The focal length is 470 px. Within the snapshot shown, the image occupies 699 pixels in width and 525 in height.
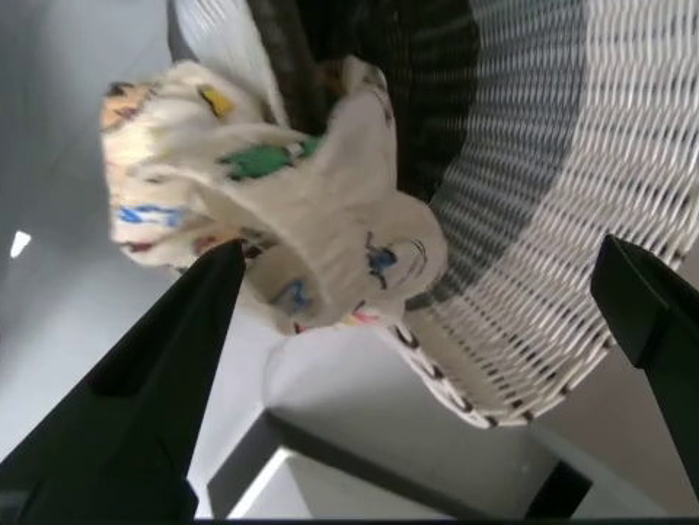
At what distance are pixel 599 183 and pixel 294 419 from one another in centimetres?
59.6

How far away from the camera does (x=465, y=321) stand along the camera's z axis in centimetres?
41.4

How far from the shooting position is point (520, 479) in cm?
109.7

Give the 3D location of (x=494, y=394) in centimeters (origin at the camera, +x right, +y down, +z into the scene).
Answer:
(10.6, 9.6, 33.8)

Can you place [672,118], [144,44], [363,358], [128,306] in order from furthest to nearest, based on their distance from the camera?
[363,358] > [128,306] > [144,44] > [672,118]

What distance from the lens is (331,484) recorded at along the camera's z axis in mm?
680

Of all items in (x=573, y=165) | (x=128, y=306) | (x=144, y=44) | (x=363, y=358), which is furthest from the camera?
(x=363, y=358)

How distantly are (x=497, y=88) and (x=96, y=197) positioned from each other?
1.574 ft

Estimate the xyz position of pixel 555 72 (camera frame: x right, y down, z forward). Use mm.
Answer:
(193, -178, 429)

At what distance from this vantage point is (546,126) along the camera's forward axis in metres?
0.444

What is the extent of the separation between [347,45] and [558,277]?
1.382ft

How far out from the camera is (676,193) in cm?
32.6

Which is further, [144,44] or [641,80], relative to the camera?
[144,44]

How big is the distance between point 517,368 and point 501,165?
0.228 metres

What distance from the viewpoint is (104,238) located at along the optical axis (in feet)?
1.959

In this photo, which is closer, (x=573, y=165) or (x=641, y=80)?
(x=641, y=80)

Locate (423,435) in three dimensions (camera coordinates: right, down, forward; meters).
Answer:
(0.145, 0.340, 0.921)

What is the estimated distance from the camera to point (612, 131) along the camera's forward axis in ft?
1.248

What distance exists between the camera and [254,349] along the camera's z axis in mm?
719

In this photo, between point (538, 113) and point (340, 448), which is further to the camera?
point (340, 448)

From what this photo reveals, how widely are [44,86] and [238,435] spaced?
1.741 feet

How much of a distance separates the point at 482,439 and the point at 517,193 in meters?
0.711

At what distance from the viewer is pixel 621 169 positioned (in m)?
0.370
